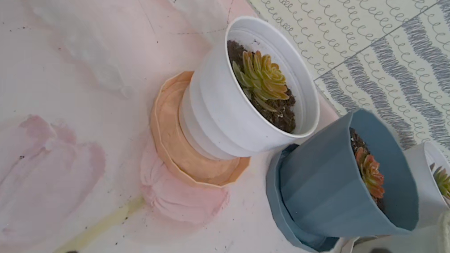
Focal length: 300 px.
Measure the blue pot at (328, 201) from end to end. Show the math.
Actual size: about 16.7 cm
Edges: (287, 209), (406, 161)
Size in the image = sqrt((406 - 287)^2 + (209 - 161)^2) = 128 px
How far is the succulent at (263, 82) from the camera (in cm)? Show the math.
Actual size: about 5.6 cm
Edges: (243, 52), (275, 100)
Size in the image = sqrt((275 - 243)^2 + (100 - 52)^2) = 58 px
Depth = focal length * actual size / size in the image = 300 * 5.6 / 58 = 29.0 cm
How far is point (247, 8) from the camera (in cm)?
55.1
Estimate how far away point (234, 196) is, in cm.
35.6
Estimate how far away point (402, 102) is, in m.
0.56
